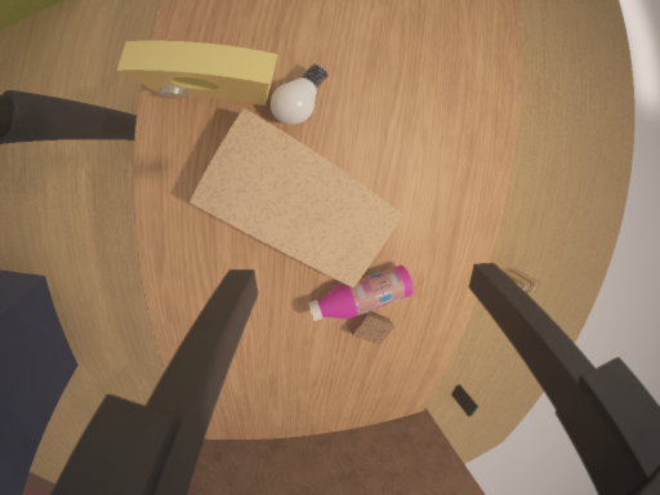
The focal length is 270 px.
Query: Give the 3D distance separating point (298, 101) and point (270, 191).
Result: about 10.8 cm
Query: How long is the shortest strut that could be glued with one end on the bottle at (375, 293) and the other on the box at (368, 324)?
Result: about 1.4 cm
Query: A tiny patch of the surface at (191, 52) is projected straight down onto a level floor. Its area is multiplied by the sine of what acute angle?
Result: about 90 degrees
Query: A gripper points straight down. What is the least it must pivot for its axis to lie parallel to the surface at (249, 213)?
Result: about 90 degrees
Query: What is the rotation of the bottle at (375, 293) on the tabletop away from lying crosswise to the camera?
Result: about 11 degrees
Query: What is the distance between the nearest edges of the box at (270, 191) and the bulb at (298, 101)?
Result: about 1.2 cm
